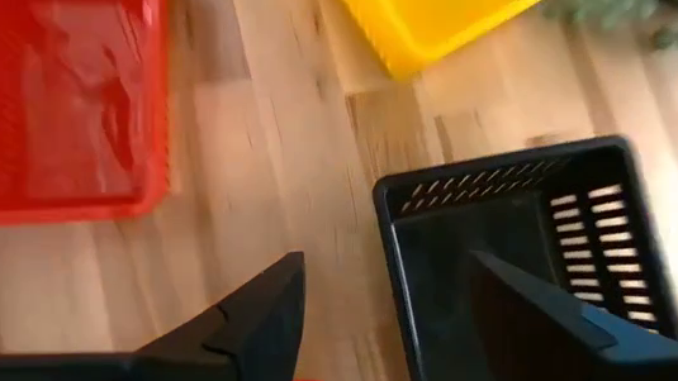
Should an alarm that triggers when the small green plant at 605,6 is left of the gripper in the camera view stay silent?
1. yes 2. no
1
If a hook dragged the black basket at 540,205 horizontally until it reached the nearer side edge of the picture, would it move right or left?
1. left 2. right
2
